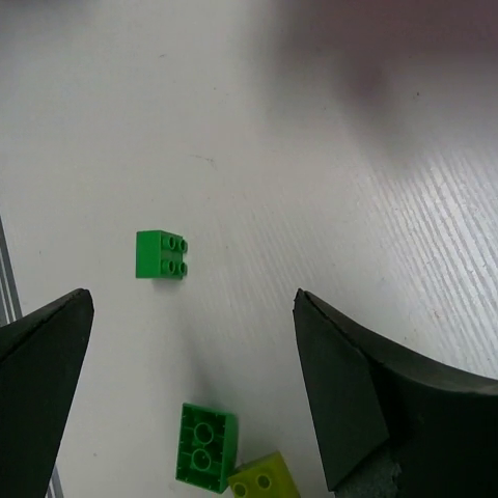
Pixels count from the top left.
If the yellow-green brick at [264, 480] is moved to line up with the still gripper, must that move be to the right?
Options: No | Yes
No

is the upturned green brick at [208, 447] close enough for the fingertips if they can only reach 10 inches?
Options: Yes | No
Yes

